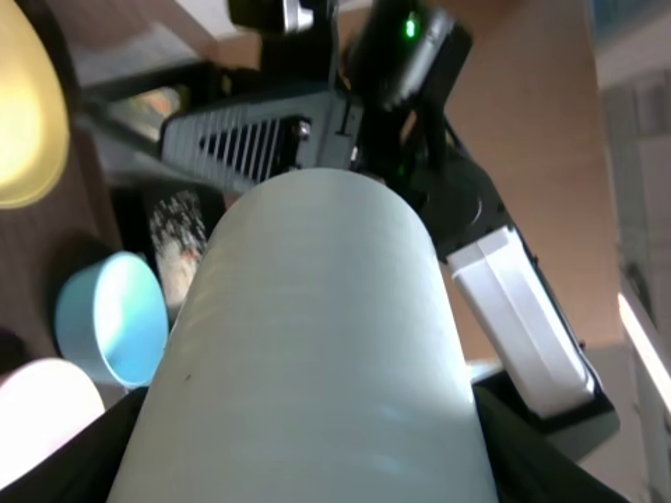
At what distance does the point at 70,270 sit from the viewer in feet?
1.29

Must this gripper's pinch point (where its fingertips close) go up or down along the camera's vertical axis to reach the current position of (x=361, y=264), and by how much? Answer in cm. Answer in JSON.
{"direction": "up", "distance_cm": 3.1}

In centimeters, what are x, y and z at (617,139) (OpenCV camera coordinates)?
(181.5, -72.7, 301.7)

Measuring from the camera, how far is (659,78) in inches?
111.62

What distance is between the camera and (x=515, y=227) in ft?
0.97

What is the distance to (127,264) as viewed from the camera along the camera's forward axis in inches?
16.68

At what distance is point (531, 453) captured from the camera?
0.225 feet

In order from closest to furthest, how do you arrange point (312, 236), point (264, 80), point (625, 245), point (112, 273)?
1. point (312, 236)
2. point (264, 80)
3. point (112, 273)
4. point (625, 245)

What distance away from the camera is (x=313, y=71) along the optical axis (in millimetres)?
222

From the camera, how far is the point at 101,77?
19.18 inches

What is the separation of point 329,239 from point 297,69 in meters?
0.16

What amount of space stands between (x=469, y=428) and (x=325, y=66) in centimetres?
18.9

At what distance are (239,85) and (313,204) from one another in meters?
0.15

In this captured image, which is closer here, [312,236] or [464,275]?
[312,236]

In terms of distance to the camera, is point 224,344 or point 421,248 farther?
point 421,248

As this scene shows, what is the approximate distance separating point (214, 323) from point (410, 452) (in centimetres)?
4.0

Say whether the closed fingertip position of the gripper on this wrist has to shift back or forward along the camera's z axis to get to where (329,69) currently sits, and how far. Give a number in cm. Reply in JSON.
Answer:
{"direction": "forward", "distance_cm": 12.5}

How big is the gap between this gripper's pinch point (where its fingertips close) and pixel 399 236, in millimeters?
45

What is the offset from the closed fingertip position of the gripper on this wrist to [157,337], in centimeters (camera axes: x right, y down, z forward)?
(-17.5, 5.3, 35.6)

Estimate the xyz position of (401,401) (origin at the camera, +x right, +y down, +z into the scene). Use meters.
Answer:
(0.010, 0.023, 0.071)

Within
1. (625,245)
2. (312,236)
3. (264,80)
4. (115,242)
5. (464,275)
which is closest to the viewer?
(312,236)

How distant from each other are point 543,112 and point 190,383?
1.05m

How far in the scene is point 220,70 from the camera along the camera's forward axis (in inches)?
9.32

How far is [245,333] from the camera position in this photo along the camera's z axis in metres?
0.08

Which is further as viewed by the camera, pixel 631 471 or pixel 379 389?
pixel 631 471

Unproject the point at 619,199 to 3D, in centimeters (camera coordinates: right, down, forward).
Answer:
(186.7, -34.5, 307.6)

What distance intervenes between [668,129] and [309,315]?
3539mm
